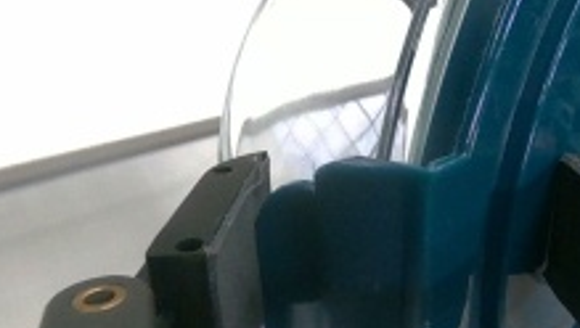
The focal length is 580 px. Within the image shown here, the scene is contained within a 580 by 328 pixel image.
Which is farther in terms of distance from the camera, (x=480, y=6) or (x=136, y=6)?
(x=136, y=6)

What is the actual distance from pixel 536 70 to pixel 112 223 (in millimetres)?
339

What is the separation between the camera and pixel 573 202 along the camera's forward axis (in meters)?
0.099

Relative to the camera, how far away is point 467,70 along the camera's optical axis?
0.289ft

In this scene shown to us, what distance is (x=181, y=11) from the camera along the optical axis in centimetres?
54.8

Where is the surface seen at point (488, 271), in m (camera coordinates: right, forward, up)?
(0.035, 0.097, -0.019)

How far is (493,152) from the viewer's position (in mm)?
92

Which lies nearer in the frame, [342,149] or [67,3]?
[342,149]

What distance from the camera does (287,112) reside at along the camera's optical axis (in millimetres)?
136

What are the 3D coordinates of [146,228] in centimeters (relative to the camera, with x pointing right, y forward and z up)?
(-9.3, 39.9, -4.4)

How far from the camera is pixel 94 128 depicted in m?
0.428

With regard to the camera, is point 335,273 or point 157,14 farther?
point 157,14

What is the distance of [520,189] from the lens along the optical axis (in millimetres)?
95

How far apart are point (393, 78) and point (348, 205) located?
2.5cm

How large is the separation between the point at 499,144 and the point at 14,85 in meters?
0.392

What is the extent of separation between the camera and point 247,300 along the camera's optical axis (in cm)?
9.4
